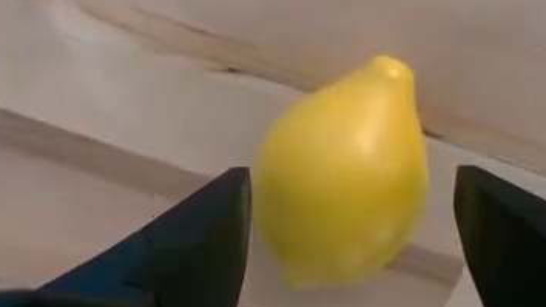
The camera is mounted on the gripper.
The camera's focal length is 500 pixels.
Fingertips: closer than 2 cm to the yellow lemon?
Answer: Yes
